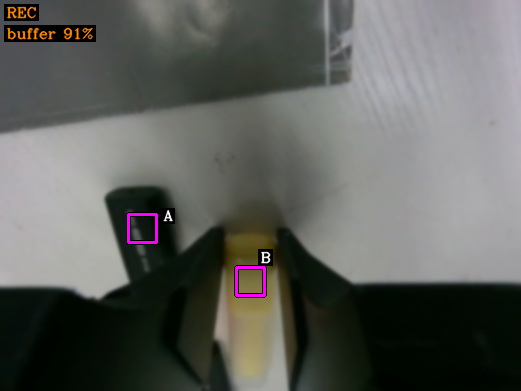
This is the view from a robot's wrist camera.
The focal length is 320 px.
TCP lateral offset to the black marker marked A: left: 2 inches
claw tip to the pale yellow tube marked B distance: 1 inch
